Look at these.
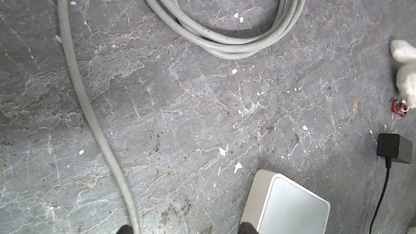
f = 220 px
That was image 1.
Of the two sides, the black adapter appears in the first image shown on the right.
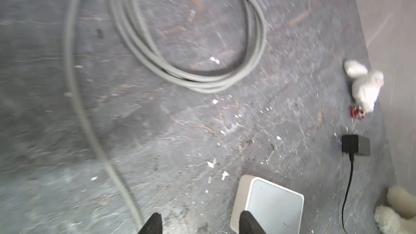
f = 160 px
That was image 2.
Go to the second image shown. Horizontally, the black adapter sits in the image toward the right.
